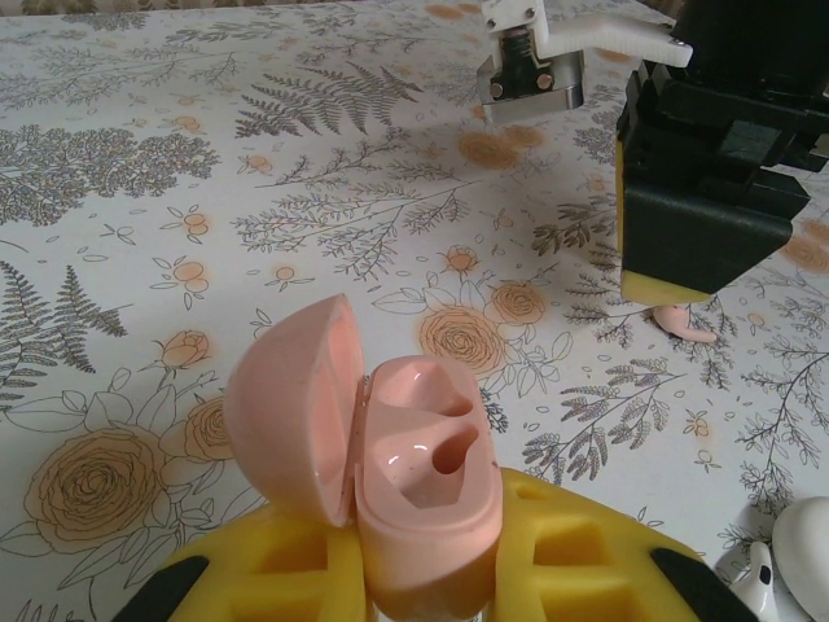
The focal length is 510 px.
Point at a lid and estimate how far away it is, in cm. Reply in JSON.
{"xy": [294, 388], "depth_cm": 6.6}
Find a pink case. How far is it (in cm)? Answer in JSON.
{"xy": [402, 443], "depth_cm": 7.9}
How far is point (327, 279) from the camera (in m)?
0.24
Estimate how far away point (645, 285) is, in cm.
20.6
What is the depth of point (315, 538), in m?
0.07
